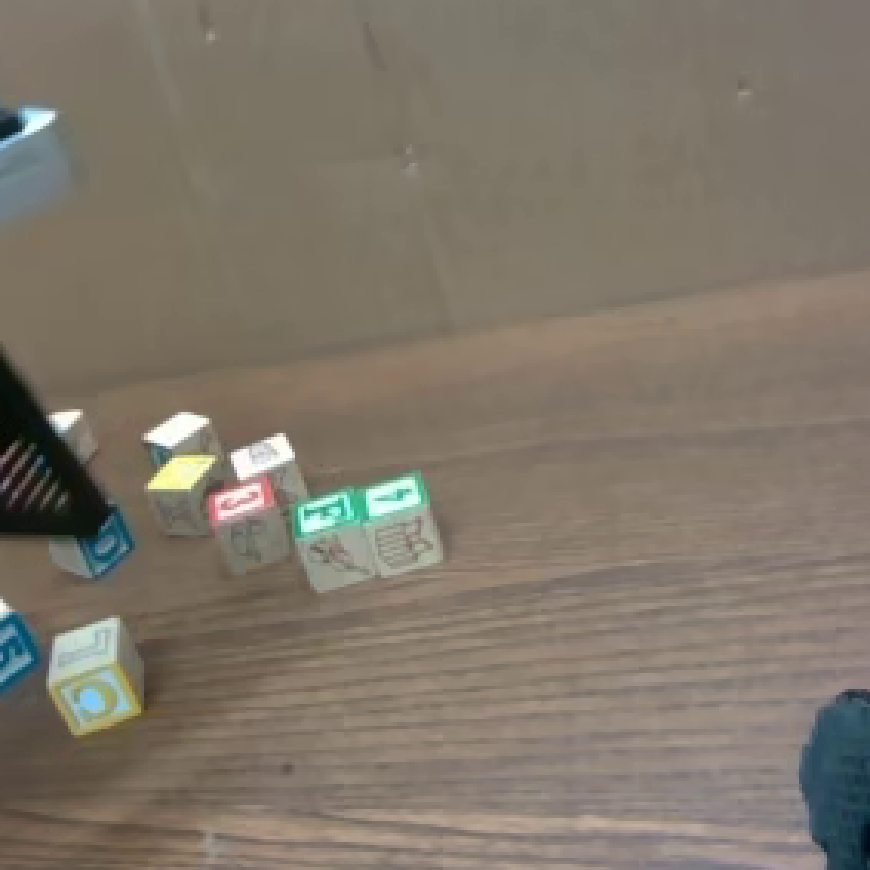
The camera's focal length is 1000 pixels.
After a left-right flip of the picture, where would the pale cube at [253, 530] sit relative to the yellow cube at [93, 656]: right or left?
Left.
Would 'it's to the left of the pale cube at [253, 530]' be a correct hint for locating the yellow cube at [93, 656] in this photo?
Yes.
